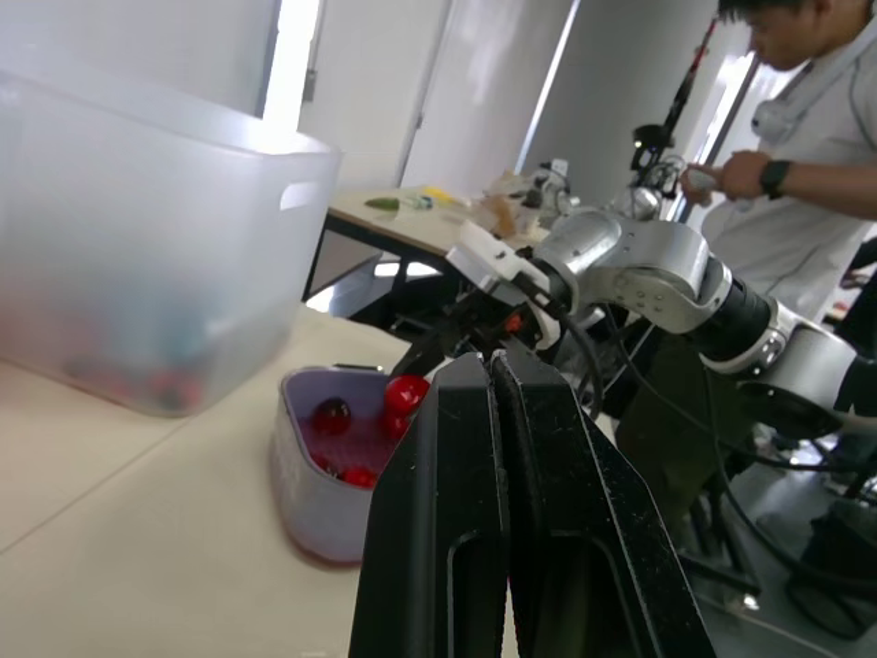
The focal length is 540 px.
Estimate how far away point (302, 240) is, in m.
0.504
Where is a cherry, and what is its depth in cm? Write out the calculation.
Location: (330, 421)
Opposite edges: (313, 416), (351, 416)
Apparent size = 351 - 313 = 38 px
Real size: about 3.0 cm
Distance = focal length * real size / apparent size = 540 * 3.0 / 38 = 42.6 cm
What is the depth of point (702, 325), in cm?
36.7
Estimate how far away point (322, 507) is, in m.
0.317
